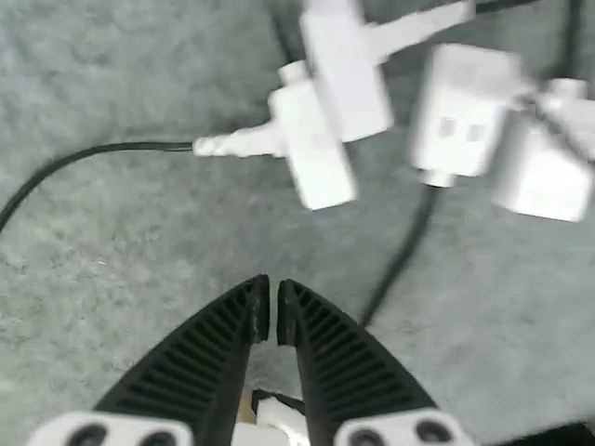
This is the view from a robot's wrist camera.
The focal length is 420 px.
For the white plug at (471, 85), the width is four centimetres.
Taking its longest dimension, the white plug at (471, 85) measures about six centimetres.
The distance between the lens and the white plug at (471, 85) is seventeen centimetres.
